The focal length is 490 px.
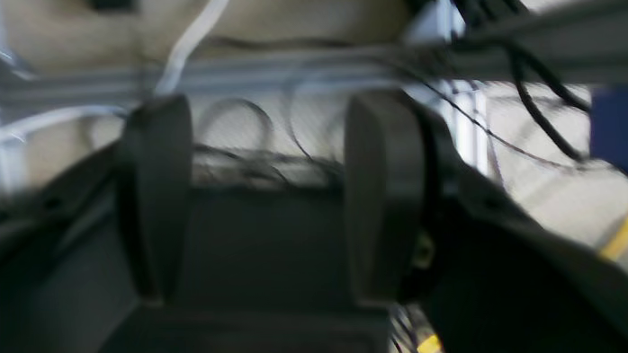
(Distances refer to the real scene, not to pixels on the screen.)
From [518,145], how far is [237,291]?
0.599m

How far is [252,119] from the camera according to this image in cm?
82.7

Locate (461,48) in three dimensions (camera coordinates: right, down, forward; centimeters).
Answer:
(17.2, -15.2, 58.4)

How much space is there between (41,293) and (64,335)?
0.033 feet

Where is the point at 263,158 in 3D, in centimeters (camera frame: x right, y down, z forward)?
(-8.9, -3.1, 83.4)

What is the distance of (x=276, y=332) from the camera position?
38.2 centimetres

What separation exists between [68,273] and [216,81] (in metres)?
0.739

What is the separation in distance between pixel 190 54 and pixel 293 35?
0.178 m

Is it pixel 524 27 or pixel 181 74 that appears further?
pixel 181 74

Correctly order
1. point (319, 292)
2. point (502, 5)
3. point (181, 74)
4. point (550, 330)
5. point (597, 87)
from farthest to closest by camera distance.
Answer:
1. point (181, 74)
2. point (502, 5)
3. point (319, 292)
4. point (597, 87)
5. point (550, 330)

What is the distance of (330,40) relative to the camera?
79.6 centimetres

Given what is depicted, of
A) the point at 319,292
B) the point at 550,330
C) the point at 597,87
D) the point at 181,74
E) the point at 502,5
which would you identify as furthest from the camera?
the point at 181,74

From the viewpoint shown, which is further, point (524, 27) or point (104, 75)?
point (104, 75)

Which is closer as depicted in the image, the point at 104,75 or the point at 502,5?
the point at 502,5

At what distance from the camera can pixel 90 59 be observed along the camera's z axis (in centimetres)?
82.2

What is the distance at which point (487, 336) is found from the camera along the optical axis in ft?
0.270

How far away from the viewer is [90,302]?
86mm

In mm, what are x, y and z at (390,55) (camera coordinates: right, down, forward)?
(118, -190, 767)

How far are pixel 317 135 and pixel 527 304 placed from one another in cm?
75.1

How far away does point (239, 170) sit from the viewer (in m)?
0.839

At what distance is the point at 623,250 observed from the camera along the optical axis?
83.8cm

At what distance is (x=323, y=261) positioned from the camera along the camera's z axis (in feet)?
1.578

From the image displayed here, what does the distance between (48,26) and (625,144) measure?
2.847 ft
